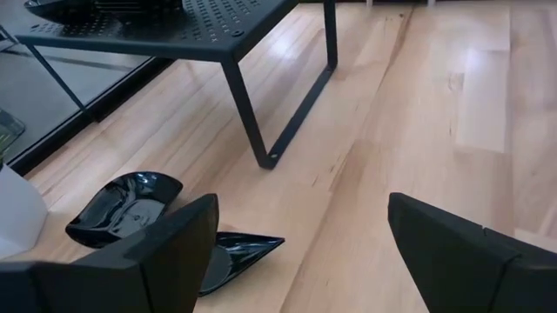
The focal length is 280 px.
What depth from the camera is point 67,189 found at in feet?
1.113

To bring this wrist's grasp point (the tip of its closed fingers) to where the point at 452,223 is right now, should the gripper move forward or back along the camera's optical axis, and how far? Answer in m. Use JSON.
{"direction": "back", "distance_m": 0.032}

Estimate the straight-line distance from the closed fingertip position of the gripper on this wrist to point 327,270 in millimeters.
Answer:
132

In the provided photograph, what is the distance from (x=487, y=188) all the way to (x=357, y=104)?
164 millimetres

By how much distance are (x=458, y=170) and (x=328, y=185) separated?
0.119m

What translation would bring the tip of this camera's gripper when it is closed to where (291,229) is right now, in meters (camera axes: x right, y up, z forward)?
(-0.001, -0.043, 0.139)

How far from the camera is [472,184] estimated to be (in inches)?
9.67

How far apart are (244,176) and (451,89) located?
0.267 meters

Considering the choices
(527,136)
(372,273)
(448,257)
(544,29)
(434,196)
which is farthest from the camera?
(544,29)

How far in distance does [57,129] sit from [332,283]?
1.427 ft

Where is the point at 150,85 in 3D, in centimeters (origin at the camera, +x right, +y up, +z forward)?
(-22.2, 12.7, 48.0)

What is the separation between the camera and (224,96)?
1.352ft

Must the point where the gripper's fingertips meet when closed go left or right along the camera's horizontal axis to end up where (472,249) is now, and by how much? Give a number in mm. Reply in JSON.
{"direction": "right", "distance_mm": 35}

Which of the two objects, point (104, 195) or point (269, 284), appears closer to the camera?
point (269, 284)

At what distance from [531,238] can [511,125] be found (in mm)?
128

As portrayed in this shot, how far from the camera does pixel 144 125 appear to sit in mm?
401

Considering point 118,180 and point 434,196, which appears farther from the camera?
point 118,180

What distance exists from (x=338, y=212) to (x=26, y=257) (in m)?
0.312

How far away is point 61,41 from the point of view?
0.287 meters

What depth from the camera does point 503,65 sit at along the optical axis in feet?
1.139

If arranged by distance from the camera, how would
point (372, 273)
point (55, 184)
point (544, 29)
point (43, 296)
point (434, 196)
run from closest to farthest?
point (43, 296), point (372, 273), point (434, 196), point (55, 184), point (544, 29)

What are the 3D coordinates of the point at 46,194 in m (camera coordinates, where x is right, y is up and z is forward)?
(-0.285, -0.043, 0.340)

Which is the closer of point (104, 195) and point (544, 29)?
point (104, 195)

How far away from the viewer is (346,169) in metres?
0.283

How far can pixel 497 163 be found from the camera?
255 mm

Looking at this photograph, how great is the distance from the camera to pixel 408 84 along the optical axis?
1.165 ft

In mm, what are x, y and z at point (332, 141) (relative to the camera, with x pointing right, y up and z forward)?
(58, 20, 312)
